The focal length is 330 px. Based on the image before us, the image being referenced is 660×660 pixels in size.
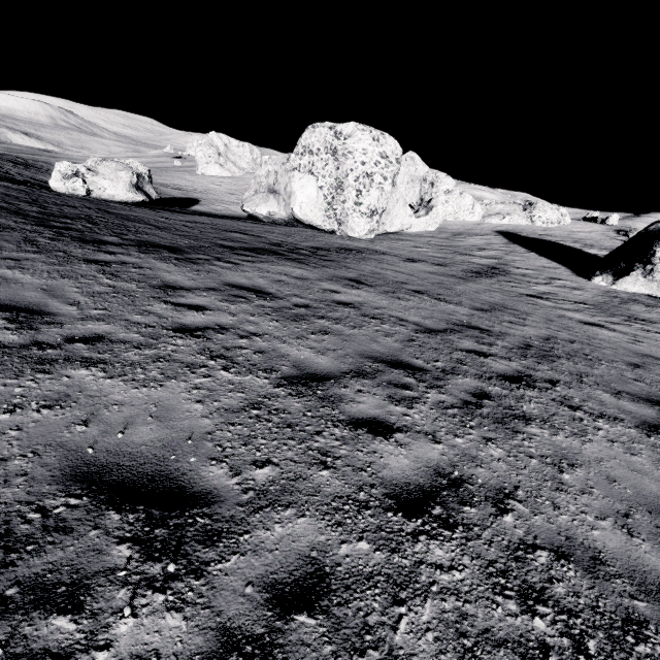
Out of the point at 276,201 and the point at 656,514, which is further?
the point at 276,201

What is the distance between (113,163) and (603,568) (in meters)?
29.2

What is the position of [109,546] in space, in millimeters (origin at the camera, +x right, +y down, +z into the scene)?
(-1453, 1426, 2178)

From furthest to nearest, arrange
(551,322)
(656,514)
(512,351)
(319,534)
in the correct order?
(551,322), (512,351), (656,514), (319,534)

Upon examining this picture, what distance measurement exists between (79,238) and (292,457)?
9.60 meters

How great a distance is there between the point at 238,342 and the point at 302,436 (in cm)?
225

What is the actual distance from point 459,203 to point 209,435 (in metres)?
41.2

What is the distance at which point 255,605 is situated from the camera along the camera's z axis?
2037 millimetres

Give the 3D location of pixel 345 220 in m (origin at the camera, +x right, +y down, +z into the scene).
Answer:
(1.13, -7.78, 23.39)

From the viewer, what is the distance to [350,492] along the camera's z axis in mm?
2984

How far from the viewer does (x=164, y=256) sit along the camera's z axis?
30.1ft

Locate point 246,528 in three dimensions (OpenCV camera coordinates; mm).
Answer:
(-624, 1491, 2479)

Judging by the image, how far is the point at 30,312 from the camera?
4.77m

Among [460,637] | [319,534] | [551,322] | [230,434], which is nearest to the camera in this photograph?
[460,637]

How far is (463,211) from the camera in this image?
38.0m

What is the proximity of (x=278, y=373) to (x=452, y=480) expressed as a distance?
2497 millimetres

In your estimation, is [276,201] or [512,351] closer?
[512,351]

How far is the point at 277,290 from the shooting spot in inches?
328

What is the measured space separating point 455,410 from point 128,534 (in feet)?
13.1

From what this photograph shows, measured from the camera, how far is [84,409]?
3.24 meters

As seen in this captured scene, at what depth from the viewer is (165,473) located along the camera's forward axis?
9.07ft

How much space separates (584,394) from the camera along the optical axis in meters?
6.21

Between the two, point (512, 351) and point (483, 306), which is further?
point (483, 306)
